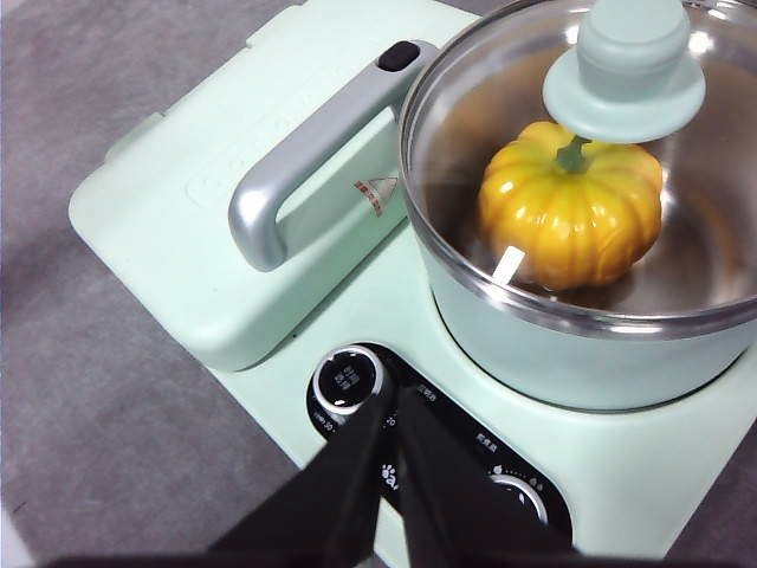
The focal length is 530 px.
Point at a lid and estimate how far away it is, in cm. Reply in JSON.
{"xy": [625, 65], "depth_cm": 15.7}
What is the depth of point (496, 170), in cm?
24.6
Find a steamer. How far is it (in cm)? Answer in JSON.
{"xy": [591, 343], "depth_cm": 16.9}
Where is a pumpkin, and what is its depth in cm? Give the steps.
Pixel: (570, 211)
Opposite edges: (481, 186), (657, 235)
Size in pixels = √((657 - 481)² + (235 - 186)²) = 183 px
Physical size ≈ 7.8 cm
Distance = focal length × physical size / size in pixels = 530 × 7.8 / 183 = 22.6 cm
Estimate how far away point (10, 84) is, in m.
0.58
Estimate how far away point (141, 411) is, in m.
0.34
